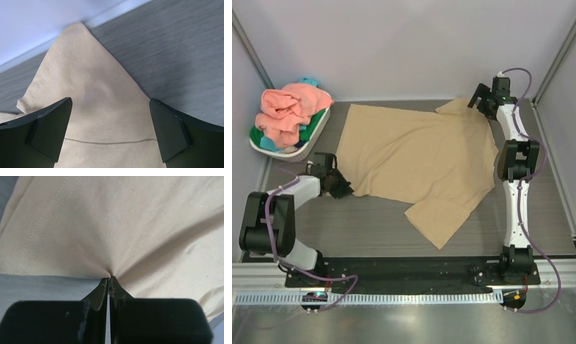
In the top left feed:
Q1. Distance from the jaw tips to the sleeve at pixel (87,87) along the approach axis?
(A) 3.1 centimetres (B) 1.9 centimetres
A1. A

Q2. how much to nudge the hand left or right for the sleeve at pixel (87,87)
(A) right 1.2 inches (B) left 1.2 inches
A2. B

